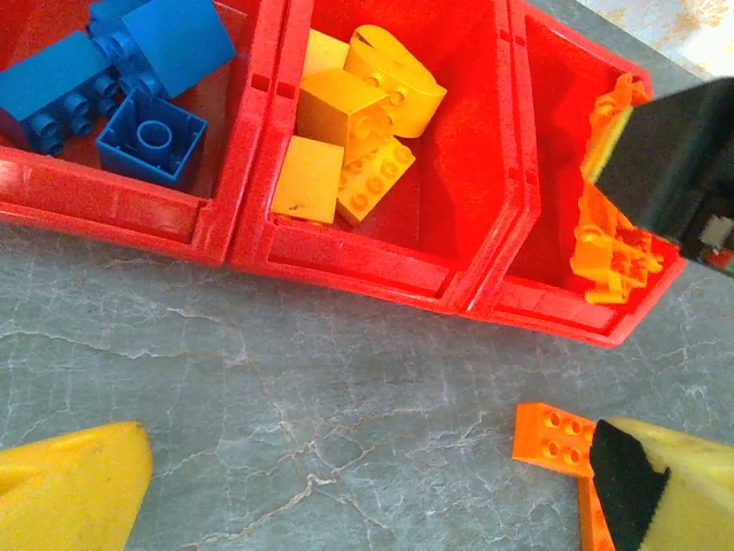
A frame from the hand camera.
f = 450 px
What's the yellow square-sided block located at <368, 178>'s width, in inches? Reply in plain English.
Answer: Roughly 1.0 inches.
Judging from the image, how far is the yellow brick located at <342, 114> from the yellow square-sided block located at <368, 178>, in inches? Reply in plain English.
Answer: Around 1.7 inches.
